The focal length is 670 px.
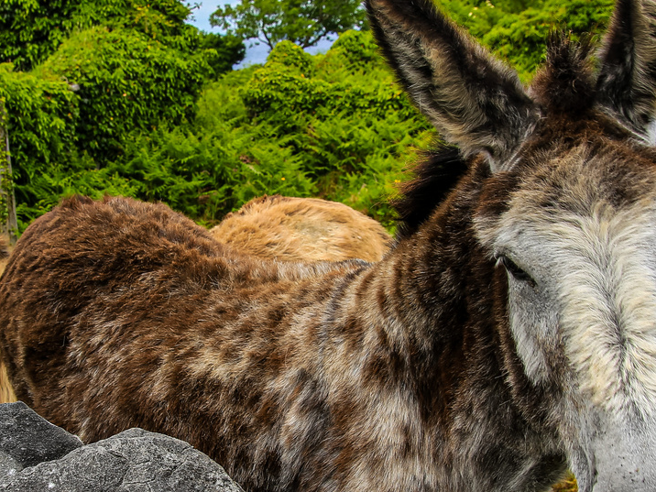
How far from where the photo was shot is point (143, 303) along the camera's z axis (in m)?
3.07

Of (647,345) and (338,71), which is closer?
(647,345)

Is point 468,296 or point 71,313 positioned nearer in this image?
point 468,296

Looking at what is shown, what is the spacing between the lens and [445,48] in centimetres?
209

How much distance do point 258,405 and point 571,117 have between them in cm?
142

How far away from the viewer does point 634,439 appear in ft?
5.26

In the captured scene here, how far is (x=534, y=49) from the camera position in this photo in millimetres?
14638

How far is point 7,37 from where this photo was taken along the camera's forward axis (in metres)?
13.5

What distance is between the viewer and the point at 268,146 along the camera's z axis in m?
11.3

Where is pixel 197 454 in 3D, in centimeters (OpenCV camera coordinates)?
(-42, 67, 208)

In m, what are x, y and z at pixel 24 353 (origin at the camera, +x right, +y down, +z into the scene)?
(-1.60, 0.57, 3.36)

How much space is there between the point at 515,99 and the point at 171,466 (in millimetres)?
1517

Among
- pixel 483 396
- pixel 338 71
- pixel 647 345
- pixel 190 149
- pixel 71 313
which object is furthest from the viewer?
pixel 338 71

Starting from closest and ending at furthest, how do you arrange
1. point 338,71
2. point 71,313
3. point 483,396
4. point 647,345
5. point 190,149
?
point 647,345 < point 483,396 < point 71,313 < point 190,149 < point 338,71

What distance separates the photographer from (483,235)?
1.93 m

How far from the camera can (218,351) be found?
2.67 metres

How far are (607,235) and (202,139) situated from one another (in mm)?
10046

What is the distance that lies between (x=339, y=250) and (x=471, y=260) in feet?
9.12

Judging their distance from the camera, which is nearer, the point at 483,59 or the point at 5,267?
the point at 483,59

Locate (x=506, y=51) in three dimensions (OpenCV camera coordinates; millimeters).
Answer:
(3595, -3946, 14947)

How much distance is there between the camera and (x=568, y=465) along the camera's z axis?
2.01m

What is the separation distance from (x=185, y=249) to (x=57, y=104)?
7.89 meters

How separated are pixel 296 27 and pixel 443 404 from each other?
108 feet
